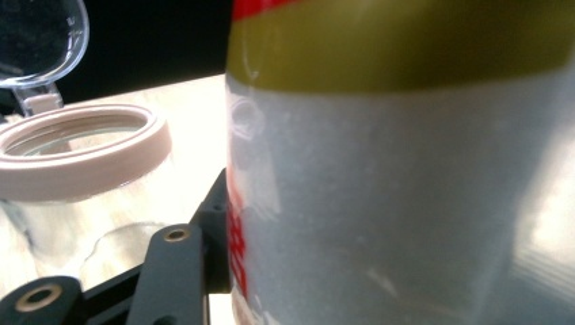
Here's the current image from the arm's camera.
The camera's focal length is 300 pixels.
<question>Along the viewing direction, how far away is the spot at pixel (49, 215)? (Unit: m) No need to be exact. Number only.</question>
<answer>0.12</answer>
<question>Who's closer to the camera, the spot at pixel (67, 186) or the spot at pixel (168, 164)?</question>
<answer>spot at pixel (67, 186)</answer>
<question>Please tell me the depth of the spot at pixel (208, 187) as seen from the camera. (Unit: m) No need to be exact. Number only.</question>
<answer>0.26</answer>
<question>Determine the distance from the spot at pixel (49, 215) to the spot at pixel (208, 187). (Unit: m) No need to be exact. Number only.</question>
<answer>0.15</answer>
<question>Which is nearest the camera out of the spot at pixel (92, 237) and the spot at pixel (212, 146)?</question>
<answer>spot at pixel (92, 237)</answer>
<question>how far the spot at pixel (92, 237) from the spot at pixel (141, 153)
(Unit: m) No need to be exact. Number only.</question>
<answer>0.05</answer>
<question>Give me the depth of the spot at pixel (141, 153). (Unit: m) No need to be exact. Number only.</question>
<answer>0.13</answer>
